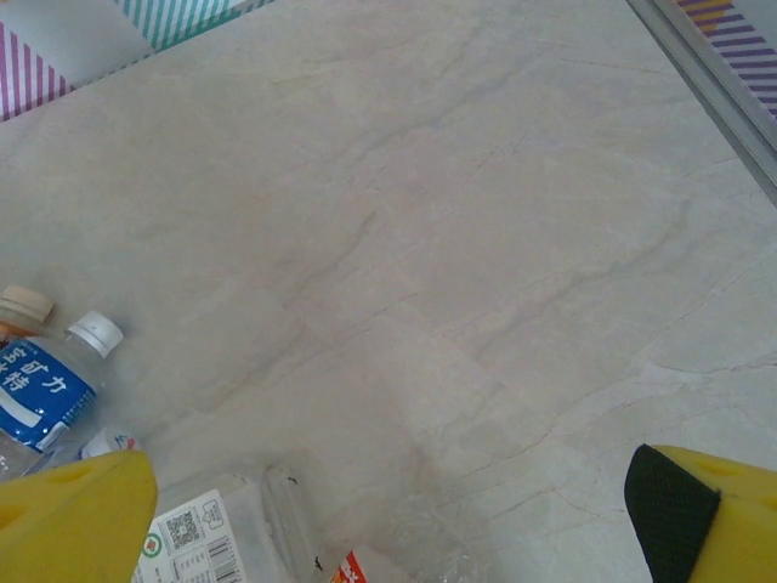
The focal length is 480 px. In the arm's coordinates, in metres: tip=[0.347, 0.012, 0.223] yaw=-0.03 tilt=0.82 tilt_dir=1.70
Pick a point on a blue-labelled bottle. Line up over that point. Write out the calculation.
Blue-labelled bottle: pixel (50, 375)
Spot straight below the gripper: (448, 466)
Error right in the image ≈ -0.243 m
Error up in the image ≈ 0.055 m
Image right, in the arm's axes = (cos(yaw), sin(yaw)) = (cos(-0.03), sin(-0.03)) = (1.000, -0.030)
Image up, in the arm's axes = (-sin(yaw), cos(yaw)) = (0.030, 1.000)
Move = error right × image right + error up × image up = -0.243 × (1.000, -0.030) + 0.055 × (0.030, 1.000) = (-0.241, 0.062) m
Target = tip + move = (0.347, 0.012) + (-0.241, 0.062) = (0.106, 0.074) m
Distance to move = √((-0.241)² + 0.062²) = 0.249 m
Lined up to begin with (within 0.02 m)? 0.249 ≥ 0.02, so no
